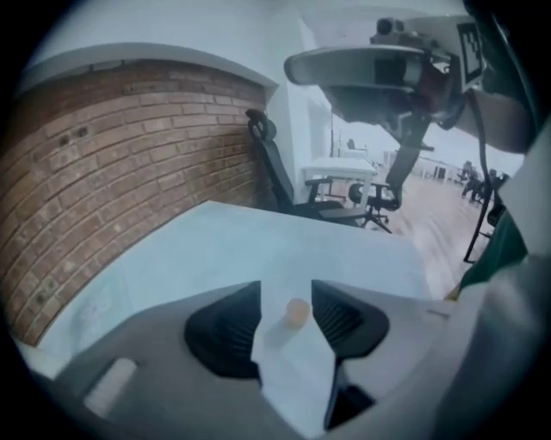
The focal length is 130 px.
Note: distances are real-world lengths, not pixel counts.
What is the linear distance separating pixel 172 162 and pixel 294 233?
1.841 feet

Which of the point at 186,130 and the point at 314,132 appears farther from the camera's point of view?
the point at 314,132

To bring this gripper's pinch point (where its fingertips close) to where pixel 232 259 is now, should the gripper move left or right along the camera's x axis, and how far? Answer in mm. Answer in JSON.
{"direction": "left", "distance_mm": 116}

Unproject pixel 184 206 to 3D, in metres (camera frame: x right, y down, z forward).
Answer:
(-0.441, -0.053, 0.511)

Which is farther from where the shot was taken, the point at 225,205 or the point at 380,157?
the point at 380,157

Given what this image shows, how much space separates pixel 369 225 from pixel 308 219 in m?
1.523

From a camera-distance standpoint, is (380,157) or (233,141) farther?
(380,157)

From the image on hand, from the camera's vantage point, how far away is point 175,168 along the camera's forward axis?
1.434 ft

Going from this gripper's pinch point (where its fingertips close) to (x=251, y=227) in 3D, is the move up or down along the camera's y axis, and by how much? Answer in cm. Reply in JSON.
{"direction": "up", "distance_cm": 2.7}

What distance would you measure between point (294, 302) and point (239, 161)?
804mm

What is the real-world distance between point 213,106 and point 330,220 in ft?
2.752

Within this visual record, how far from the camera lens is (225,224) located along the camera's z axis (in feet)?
1.277

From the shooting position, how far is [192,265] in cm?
25.4

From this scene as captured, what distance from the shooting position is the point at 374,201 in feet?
3.604

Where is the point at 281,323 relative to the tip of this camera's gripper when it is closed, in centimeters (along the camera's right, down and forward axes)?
(-0.8, 9.6, 4.4)

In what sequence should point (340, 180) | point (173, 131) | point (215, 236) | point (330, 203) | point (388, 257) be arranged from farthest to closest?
point (340, 180), point (330, 203), point (173, 131), point (215, 236), point (388, 257)

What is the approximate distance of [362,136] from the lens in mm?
3639

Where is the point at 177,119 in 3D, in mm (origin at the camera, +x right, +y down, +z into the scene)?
(-438, -417, 381)

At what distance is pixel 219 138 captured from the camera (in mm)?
591

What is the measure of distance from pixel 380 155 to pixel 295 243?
5.312 meters

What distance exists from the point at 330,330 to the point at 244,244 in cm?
26.1

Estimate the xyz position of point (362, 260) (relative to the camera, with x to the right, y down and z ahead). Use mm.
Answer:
(162, 86, 229)

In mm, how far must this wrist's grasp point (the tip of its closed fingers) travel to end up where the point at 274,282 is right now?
122

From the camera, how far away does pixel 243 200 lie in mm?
845

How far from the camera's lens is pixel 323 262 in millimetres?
241

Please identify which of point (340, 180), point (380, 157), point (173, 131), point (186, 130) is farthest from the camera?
point (380, 157)

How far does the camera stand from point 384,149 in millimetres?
3494
